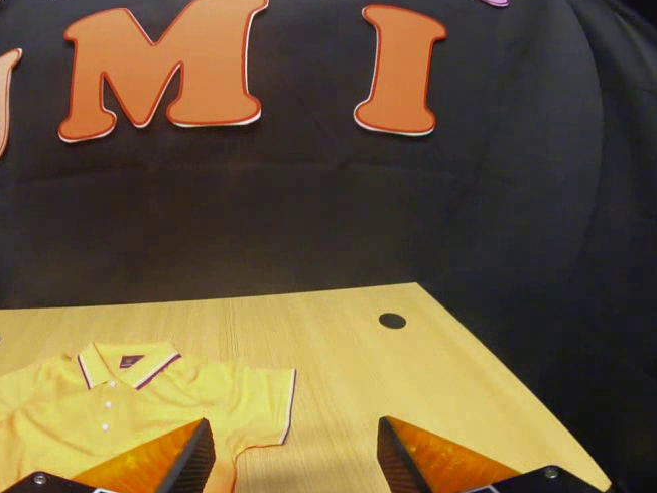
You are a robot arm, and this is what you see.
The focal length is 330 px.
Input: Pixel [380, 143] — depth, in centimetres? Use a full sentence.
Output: Looking through the camera, pixel [380, 143] is about 54.2 centimetres away.
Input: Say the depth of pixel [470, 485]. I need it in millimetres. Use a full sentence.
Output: Pixel [470, 485] has a depth from the camera of 68 millimetres.
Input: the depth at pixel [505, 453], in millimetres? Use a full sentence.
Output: Pixel [505, 453] lies at roughly 265 millimetres from the camera.
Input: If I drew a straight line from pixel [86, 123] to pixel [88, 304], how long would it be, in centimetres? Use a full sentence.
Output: The distance from pixel [86, 123] to pixel [88, 304] is 40.8 centimetres.
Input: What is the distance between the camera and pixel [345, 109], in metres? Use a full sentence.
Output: Looking through the camera, pixel [345, 109] is about 0.497 metres away.
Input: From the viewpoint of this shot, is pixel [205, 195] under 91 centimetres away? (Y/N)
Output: Y
